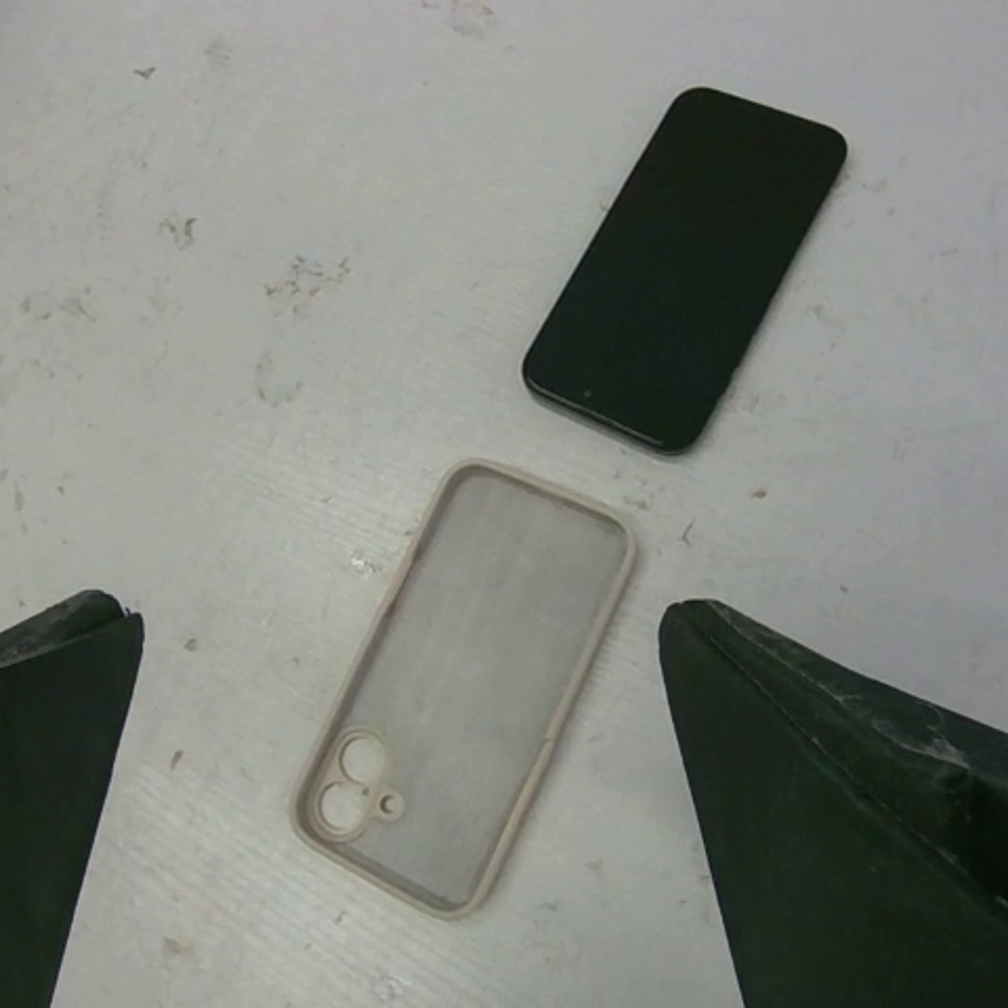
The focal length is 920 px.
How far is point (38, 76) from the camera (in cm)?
45.6
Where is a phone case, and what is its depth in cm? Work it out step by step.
Position in the image: (435, 746)
Edges: (374, 880), (553, 488)
Size in pixels = sqrt((553 - 374)^2 + (880 - 488)^2) = 431 px
Actual size ≈ 15.4 cm
Depth = focal length * actual size / size in pixels = 920 * 15.4 / 431 = 32.9 cm
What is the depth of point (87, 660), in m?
0.129
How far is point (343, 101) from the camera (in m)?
0.410
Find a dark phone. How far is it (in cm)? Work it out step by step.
Position in the image: (658, 313)
Edges: (605, 219), (767, 307)
Size in pixels = sqrt((767 - 605)^2 + (307 - 219)^2) = 184 px
Actual size ≈ 7.1 cm
Depth = focal length * actual size / size in pixels = 920 * 7.1 / 184 = 35.5 cm
